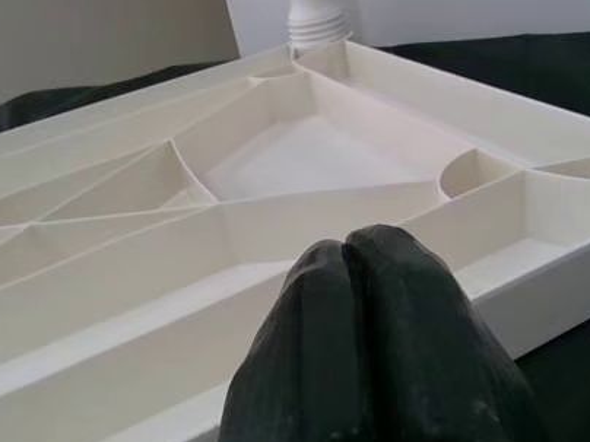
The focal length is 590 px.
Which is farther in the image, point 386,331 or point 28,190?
point 28,190

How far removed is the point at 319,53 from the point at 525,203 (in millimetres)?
220

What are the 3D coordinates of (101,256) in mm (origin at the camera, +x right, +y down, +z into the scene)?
(-73, 13, 226)

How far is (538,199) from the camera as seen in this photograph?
0.220 meters

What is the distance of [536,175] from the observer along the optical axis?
221 mm

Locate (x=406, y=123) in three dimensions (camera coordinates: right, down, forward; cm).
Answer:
(5.7, -5.0, 29.8)

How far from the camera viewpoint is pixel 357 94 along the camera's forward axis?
0.339 metres

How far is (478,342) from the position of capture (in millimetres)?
65

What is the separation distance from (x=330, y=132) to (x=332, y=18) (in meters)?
0.092

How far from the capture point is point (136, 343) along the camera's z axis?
0.174 metres

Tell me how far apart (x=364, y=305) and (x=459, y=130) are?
24.1 centimetres

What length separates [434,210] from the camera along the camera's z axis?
20.2 cm

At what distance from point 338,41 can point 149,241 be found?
9.28 inches

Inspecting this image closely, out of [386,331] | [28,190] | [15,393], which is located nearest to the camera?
[386,331]

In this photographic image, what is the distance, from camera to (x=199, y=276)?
0.788ft

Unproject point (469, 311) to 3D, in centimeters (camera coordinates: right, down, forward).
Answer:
(2.1, 1.1, 7.0)

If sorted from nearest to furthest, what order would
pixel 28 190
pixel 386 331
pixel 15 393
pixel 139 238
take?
pixel 386 331
pixel 15 393
pixel 139 238
pixel 28 190

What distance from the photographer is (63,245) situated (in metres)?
0.248

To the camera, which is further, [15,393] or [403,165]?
[403,165]

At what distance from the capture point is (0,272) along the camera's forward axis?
0.243m

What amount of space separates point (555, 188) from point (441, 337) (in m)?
0.171

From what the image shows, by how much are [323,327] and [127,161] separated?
27.4cm

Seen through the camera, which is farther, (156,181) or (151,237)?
(156,181)
